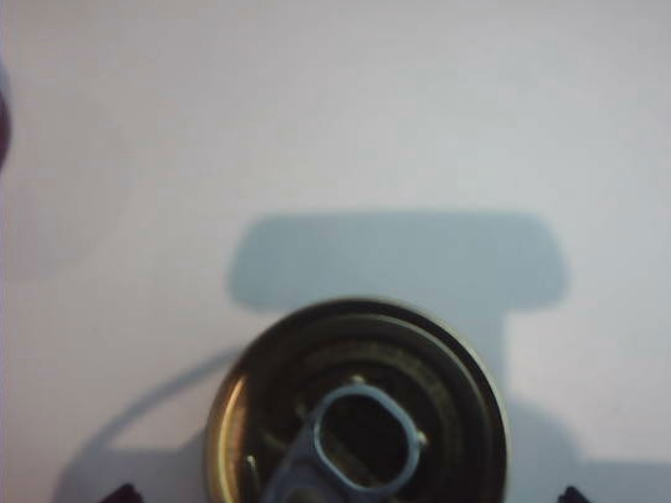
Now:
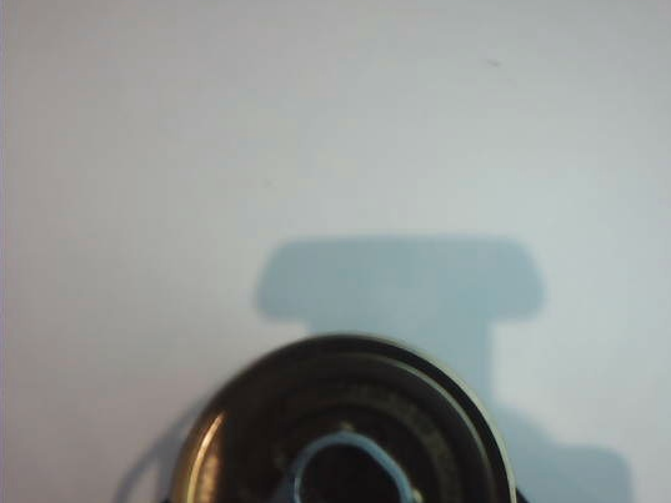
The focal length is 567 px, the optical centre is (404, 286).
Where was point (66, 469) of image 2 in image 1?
out of view
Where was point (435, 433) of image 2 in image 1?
moved
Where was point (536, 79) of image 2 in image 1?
out of view
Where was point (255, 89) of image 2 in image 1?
out of view
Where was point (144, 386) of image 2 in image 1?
out of view
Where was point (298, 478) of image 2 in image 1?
on the gripper
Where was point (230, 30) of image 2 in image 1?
out of view
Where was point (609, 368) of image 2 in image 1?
[139, 7]
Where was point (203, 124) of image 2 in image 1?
out of view
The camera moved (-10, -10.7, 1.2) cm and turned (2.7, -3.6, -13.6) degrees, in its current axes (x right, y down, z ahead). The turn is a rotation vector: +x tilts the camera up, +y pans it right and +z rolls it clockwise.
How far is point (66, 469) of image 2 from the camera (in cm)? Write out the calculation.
Match in image 1: out of view, so can't triangulate
Depth ~ 16.2 cm
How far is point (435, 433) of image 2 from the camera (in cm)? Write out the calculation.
Match in image 1: it moved, so can't triangulate
Depth ~ 9.1 cm
